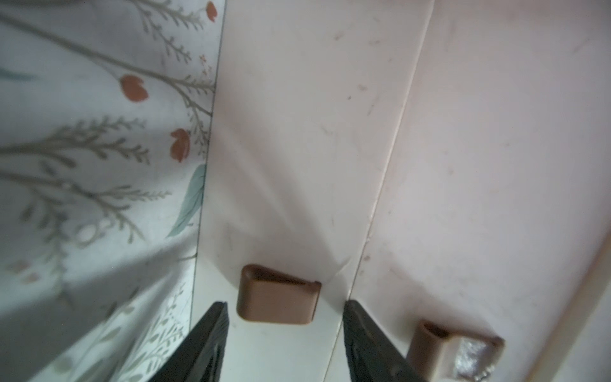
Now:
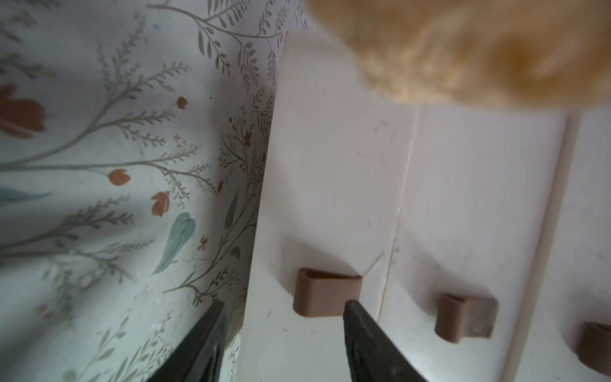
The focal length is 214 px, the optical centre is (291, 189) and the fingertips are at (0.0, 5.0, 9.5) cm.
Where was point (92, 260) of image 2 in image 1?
[96, 204]
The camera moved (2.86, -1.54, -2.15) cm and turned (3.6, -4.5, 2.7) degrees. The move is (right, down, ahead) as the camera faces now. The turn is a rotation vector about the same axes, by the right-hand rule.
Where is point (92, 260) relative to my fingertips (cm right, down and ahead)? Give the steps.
Match in image 1: (96, 204)
Lens distortion: small, but non-square pixels can throw off triangulation
Depth: about 7.9 cm
Right of the camera = (x - centre x) * depth / focal length = (92 - 291) * 7.9 / 214 = -7.3 cm
Down from the camera = (y - centre y) * depth / focal length = (260 - 189) * 7.9 / 214 = 2.6 cm
Offset = (right, down, depth) - fingertips = (-7.3, 2.6, 7.9) - (0.0, 5.0, 9.5) = (-7.3, -2.4, -1.6) cm
Between the fingers? no
